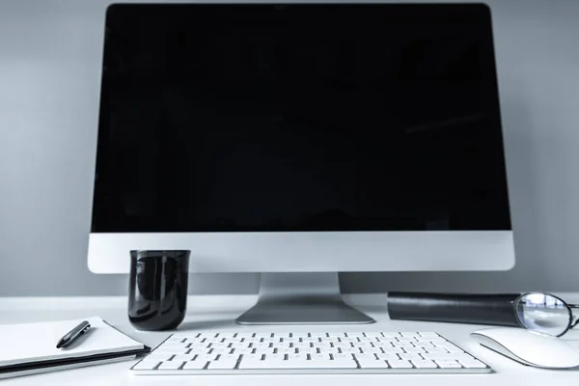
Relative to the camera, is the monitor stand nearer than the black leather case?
No

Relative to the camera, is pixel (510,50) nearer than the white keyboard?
No

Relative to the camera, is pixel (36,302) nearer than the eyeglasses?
No

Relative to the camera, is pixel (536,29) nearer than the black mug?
No

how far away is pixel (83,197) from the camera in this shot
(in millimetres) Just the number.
833

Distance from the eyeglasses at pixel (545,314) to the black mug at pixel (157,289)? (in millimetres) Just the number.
394

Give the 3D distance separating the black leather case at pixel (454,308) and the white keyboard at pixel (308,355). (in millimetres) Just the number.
232

